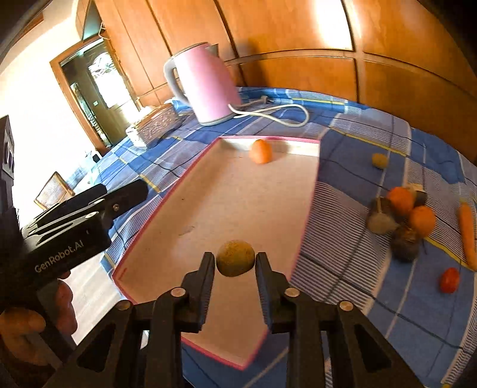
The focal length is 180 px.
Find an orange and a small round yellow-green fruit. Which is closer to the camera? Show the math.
Orange: pixel (261, 151), depth ≈ 27.5 cm
Small round yellow-green fruit: pixel (235, 258), depth ≈ 11.2 cm
Compare the depths: 11.2 < 27.5
Closer to the camera: small round yellow-green fruit
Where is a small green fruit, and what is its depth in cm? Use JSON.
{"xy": [379, 160], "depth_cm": 21.4}
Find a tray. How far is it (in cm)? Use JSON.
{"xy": [224, 203], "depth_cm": 25.5}
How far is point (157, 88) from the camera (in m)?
0.914
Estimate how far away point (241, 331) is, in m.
0.141
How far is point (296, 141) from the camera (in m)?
0.269
